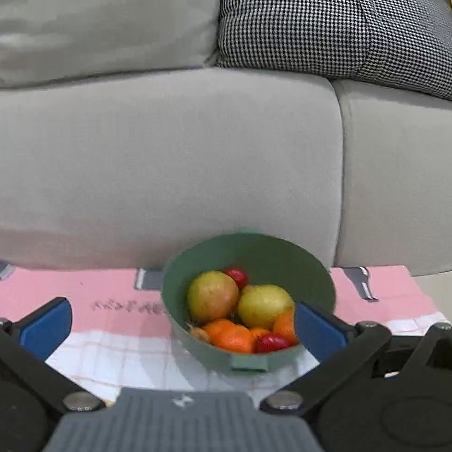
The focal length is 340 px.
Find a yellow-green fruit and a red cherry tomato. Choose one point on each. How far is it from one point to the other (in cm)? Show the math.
Yellow-green fruit: pixel (213, 292), depth ≈ 38.8 cm
Red cherry tomato: pixel (236, 274), depth ≈ 43.5 cm
Difference in the image plane ≈ 3.6 cm
Depth difference = 43.5 - 38.8 = 4.7 cm
Distance = √(difference in the image plane² + depth difference²) = √(3.6² + 4.7²) = 5.9 cm
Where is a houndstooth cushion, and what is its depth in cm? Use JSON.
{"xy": [290, 14], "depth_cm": 43.3}
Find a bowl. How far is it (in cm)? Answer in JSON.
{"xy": [270, 259], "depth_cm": 44.0}
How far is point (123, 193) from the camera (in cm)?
48.3
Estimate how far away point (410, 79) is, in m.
0.443
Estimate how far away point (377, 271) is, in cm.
48.0
